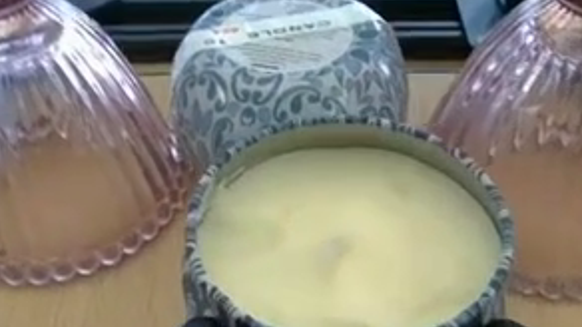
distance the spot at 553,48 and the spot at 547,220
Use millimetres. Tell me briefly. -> The estimated distance from the spot at 547,220 to the spot at 553,48 is 36 millimetres.
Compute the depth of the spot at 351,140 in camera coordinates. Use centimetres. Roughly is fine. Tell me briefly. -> In this image, the depth of the spot at 351,140 is roughly 13 centimetres.
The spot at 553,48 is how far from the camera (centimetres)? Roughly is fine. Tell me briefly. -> From the lens, the spot at 553,48 is about 13 centimetres away.
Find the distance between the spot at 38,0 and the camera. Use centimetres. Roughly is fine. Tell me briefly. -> In camera coordinates, the spot at 38,0 has a depth of 14 centimetres.
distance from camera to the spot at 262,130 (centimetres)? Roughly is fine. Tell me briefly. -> The range from the camera to the spot at 262,130 is 14 centimetres.
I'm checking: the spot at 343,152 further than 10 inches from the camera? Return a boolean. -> False
